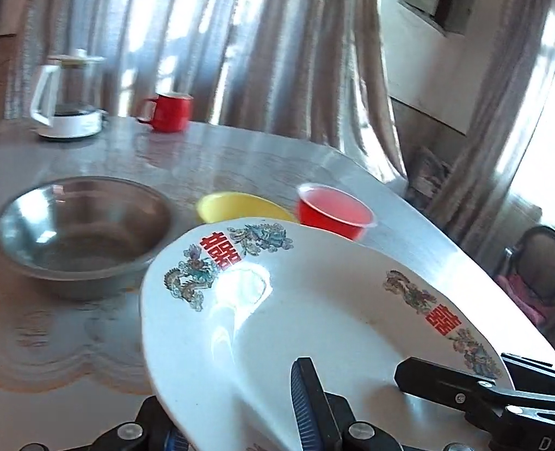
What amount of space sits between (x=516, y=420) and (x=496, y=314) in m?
0.475

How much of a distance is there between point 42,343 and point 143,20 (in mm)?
1800

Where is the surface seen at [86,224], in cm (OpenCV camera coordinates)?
(-19.7, -0.7, 31.0)

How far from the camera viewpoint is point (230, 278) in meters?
0.162

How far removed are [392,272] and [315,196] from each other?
0.969 feet

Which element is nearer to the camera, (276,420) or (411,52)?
(276,420)

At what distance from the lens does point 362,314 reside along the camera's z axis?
0.636 ft

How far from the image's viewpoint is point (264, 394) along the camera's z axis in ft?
0.411

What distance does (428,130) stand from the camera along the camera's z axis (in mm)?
2724

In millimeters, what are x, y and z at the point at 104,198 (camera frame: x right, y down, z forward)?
(-180, -34, 320)

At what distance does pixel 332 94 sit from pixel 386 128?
0.479 metres

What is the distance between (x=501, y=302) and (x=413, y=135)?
2.507m

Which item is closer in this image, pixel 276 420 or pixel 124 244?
pixel 276 420

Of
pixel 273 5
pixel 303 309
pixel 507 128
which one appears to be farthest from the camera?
pixel 507 128

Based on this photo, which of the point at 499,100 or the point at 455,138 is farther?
the point at 455,138

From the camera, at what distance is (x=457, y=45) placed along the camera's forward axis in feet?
7.592

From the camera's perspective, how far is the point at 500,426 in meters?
0.086

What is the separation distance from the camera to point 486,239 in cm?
218.7

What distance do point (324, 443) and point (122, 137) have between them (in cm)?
68.6

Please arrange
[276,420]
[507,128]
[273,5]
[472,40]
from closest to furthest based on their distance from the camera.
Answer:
[276,420] → [273,5] → [507,128] → [472,40]

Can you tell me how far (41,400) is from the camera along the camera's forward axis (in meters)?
0.155

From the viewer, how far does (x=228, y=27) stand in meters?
1.617

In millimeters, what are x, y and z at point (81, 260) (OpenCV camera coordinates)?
(-188, 29, 283)
